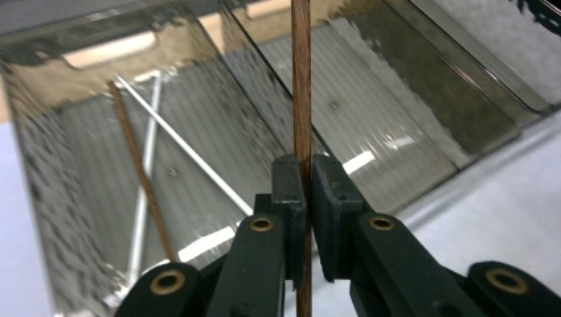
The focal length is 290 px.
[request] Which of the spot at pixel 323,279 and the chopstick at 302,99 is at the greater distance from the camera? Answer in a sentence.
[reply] The spot at pixel 323,279 is farther.
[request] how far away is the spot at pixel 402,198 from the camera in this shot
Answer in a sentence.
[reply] It's 273 mm away.
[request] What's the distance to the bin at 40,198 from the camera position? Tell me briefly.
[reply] Maybe 177 mm.
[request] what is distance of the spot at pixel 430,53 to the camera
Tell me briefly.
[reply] About 276 mm from the camera.
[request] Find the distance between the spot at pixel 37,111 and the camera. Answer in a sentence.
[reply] I'd say 236 mm.
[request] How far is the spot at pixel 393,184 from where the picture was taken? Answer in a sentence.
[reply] I'd estimate 279 mm.
